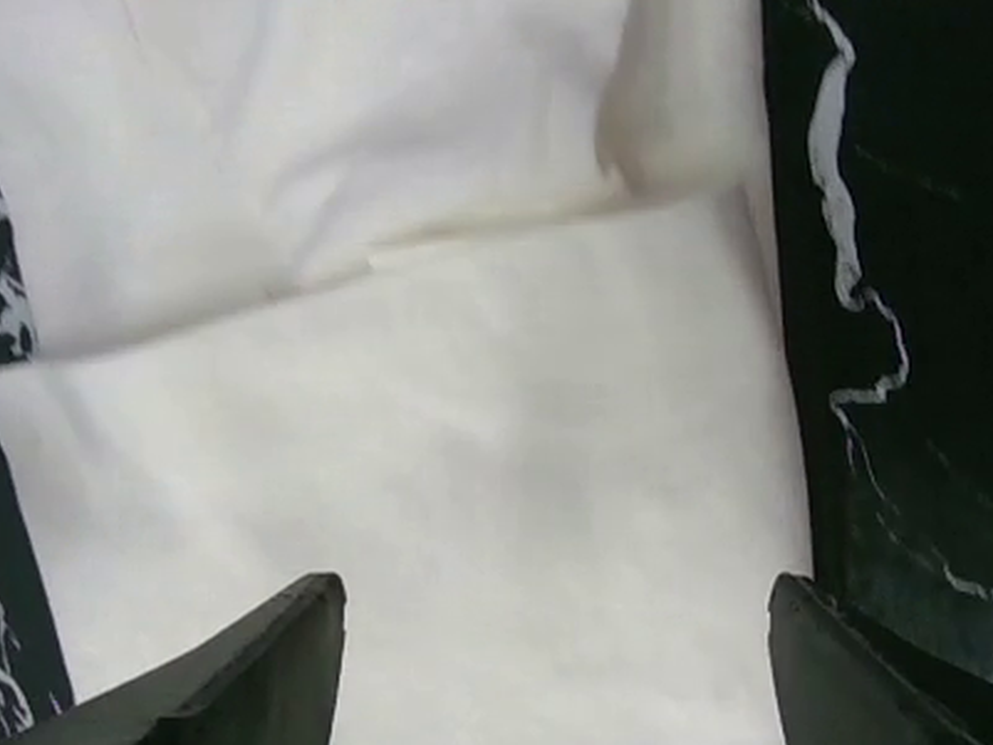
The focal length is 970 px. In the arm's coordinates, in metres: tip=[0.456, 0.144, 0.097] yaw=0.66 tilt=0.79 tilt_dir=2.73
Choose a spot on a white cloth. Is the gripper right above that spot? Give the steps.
White cloth: at (375, 154)
Spot straight below the gripper: (698, 505)
Offset right in the picture: about -0.077 m
Offset up in the picture: about 0.077 m
Picture right, in the arm's axes = (cos(yaw), sin(yaw)) = (cos(0.66), sin(0.66)) = (0.790, 0.613)
Picture up, in the arm's axes = (-sin(yaw), cos(yaw)) = (-0.613, 0.790)
Move = offset right * picture right + offset up * picture up = -0.077 * (0.790, 0.613) + 0.077 * (-0.613, 0.790) = (-0.108, 0.014) m
New position = tip + move = (0.456, 0.144) + (-0.108, 0.014) = (0.348, 0.158) m
Length of the move = sqrt((-0.108)^2 + 0.014^2) = 0.109 m
Lined up (within 0.02 m)? 0.109 >= 0.02, so no
